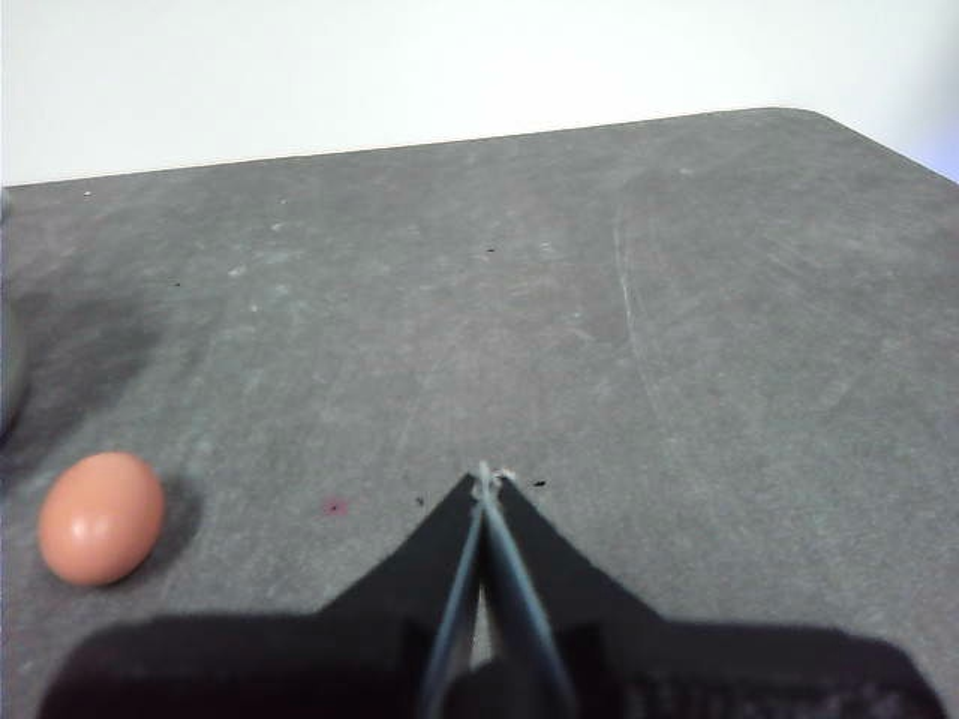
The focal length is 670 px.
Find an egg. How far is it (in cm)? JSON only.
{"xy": [102, 516], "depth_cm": 25.2}
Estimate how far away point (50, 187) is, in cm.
68.1
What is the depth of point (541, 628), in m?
0.079
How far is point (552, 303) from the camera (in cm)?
42.2
